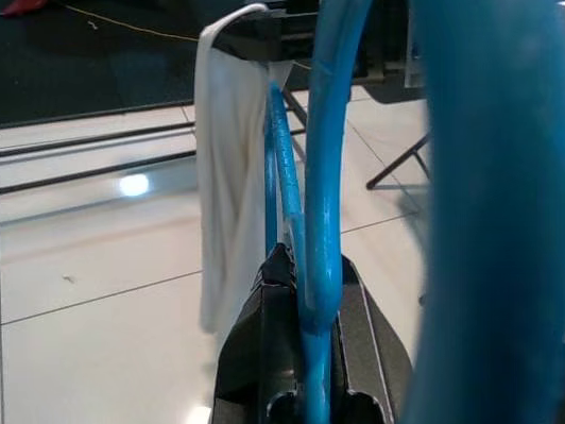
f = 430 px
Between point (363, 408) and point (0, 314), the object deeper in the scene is point (0, 314).
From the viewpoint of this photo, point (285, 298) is 3.0 in away.
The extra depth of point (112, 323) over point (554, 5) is 31.4 in.
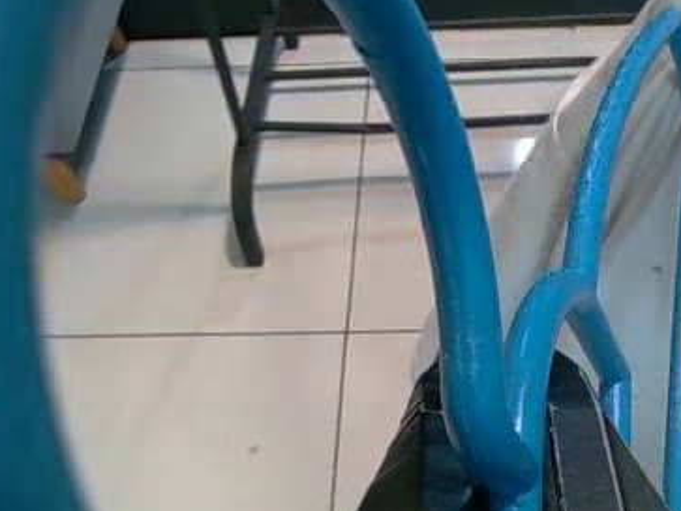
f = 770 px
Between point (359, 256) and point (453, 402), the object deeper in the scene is point (359, 256).
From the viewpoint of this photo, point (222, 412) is 35.1 in away.
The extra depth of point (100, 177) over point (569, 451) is 41.4 in.
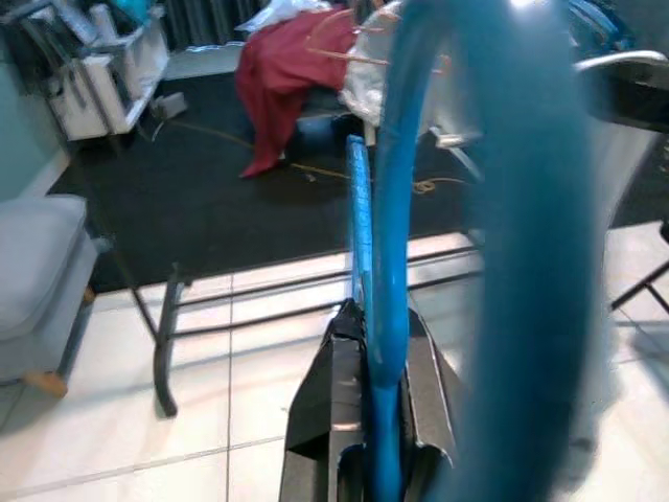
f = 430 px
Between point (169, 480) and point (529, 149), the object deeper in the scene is point (169, 480).
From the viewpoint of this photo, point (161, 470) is 33.4 in away.
